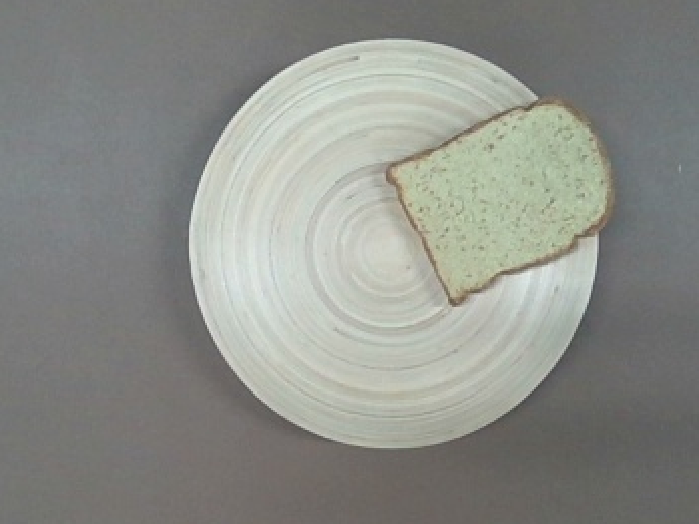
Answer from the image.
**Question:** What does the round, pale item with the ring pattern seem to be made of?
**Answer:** It seems to be made of wood or bamboo with a whitish finish.

**Question:** If I'm looking through this camera, how far away is the plate at pixel <340, 274>?
**Answer:** about 615 mm

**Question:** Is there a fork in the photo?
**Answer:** No, there is no fork in the photo.

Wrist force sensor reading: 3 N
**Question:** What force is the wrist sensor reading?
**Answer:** 3 N

**Question:** From the camera, how far is point <167, 436>?
**Answer:** about 621 mm

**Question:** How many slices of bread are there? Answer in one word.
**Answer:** One

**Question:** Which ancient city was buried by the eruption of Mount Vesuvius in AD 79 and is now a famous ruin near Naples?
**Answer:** The city was Pompeii.

**Question:** At what distance from the camera does point <219, 253> appear?
**Answer:** about 590 mm

